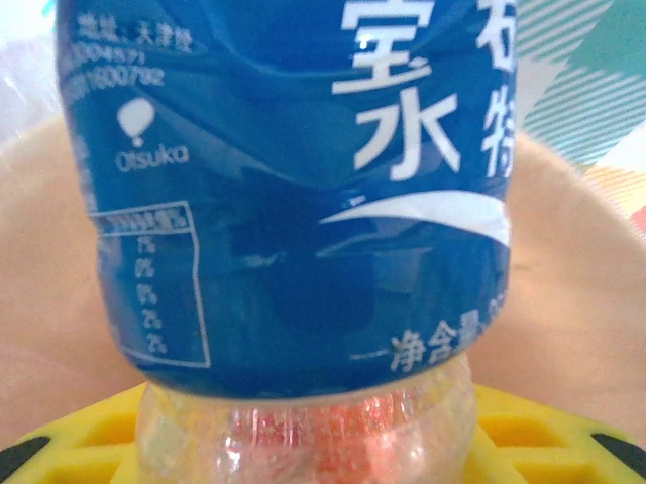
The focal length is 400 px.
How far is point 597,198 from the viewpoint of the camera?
148mm

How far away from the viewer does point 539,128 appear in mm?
315

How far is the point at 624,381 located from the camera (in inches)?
5.64

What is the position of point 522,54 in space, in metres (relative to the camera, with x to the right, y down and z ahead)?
(0.136, -0.125, 0.261)

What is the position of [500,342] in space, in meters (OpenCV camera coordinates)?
(0.093, 0.051, 0.201)

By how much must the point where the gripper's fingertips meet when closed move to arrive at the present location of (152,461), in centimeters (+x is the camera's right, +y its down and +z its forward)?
(-2.5, -0.3, -3.6)

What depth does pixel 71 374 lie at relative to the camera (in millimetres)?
188

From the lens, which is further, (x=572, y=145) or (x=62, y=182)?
(x=572, y=145)

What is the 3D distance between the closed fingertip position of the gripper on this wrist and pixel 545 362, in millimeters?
134

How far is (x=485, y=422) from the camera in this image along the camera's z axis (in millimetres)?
67

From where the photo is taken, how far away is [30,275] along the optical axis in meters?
0.15

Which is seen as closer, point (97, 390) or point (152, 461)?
point (152, 461)

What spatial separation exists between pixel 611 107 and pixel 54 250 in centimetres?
36.6

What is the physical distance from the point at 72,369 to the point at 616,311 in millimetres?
236

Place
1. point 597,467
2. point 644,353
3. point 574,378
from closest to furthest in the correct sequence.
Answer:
point 597,467
point 644,353
point 574,378

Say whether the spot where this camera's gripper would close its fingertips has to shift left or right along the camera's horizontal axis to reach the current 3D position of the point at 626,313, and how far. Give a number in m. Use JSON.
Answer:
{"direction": "right", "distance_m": 0.113}

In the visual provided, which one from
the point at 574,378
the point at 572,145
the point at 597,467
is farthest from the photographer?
the point at 572,145

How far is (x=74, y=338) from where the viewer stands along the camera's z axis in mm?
188

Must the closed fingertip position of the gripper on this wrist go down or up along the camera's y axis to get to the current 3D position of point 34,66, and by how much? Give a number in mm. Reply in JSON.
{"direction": "up", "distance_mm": 93}

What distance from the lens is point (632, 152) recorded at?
330 mm

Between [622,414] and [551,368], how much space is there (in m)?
0.03

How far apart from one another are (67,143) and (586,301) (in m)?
0.20

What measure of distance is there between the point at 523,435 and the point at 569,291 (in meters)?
0.12

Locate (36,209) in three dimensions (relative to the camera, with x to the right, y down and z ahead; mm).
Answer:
(-102, -12, 142)

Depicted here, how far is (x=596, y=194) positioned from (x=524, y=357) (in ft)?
0.28

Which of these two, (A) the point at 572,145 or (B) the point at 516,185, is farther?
(A) the point at 572,145

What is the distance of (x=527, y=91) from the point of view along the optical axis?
28.5 cm
